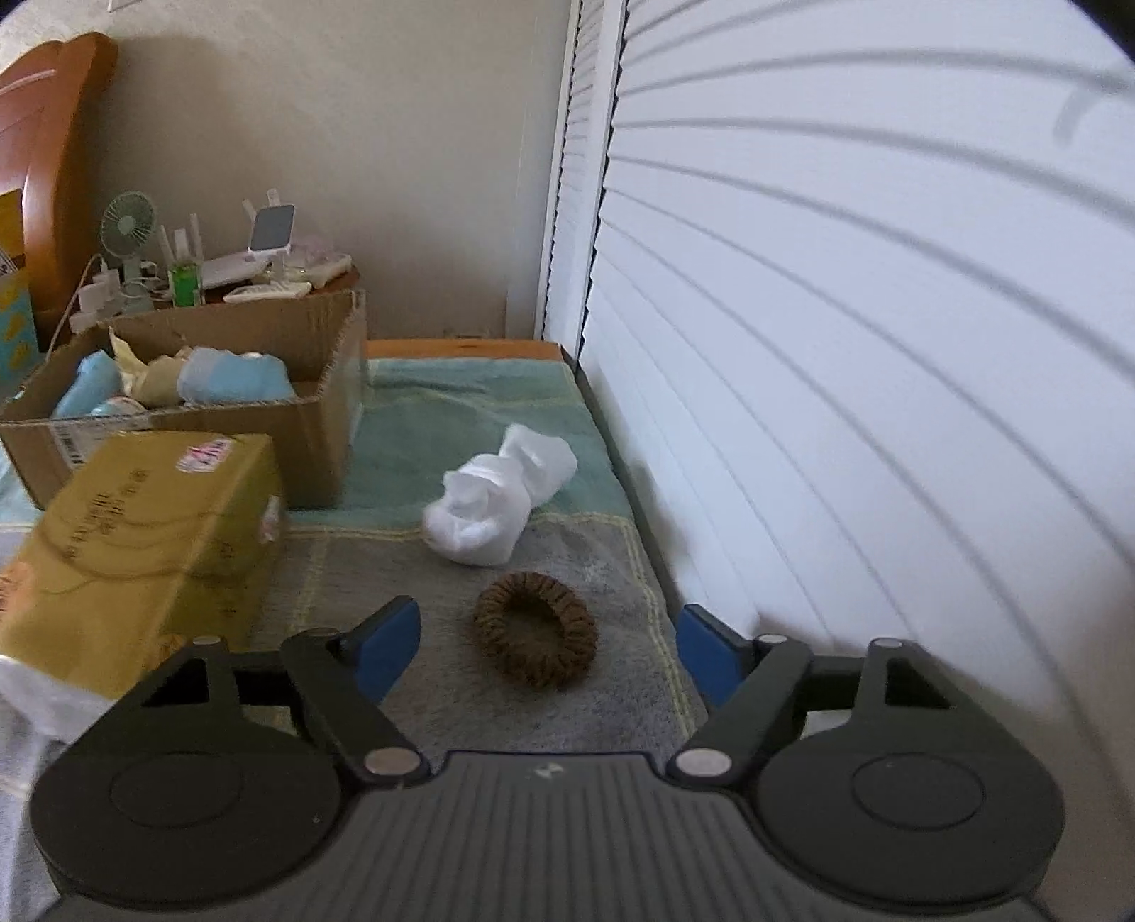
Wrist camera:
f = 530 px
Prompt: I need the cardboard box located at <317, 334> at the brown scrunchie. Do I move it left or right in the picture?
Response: Right.

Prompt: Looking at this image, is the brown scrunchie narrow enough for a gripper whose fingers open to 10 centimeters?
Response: Yes.

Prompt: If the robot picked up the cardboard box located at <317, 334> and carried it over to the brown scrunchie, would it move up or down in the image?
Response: Down.

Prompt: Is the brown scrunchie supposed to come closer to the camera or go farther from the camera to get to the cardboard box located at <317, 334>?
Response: Farther.

